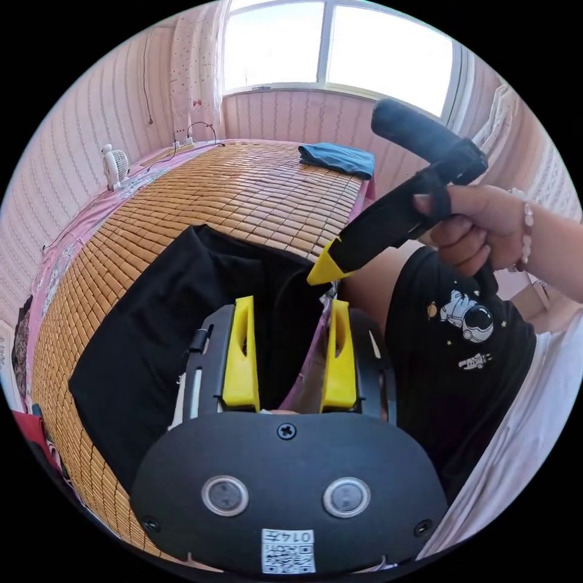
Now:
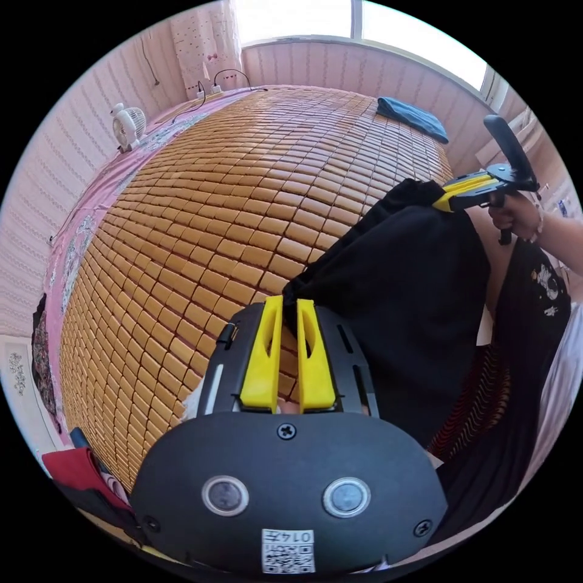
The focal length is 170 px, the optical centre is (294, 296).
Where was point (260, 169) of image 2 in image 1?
[156, 236]
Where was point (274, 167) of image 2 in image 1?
[164, 234]
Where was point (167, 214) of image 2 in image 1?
[105, 264]
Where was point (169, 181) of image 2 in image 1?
[115, 237]
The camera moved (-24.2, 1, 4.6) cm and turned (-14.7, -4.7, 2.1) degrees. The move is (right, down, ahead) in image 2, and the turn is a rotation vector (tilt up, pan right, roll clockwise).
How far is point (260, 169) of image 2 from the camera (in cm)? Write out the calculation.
Match in image 1: (156, 236)
Lens distortion: too large to triangulate
Estimated depth ≈ 23.7 cm
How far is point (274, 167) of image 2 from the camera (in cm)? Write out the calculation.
Match in image 1: (164, 234)
Lens distortion: too large to triangulate
Estimated depth ≈ 23.6 cm
